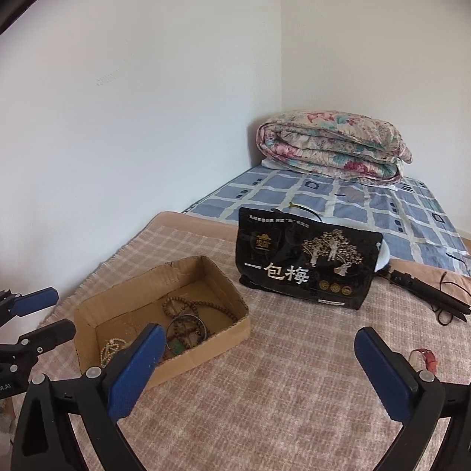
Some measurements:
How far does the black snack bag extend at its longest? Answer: ~9.5in.
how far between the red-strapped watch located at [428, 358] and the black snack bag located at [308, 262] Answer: ~9.8in.
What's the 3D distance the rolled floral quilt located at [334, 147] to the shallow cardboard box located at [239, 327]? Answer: ~37.9in.
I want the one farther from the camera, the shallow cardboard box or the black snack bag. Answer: The black snack bag.
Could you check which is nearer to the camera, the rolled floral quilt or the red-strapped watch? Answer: The red-strapped watch.
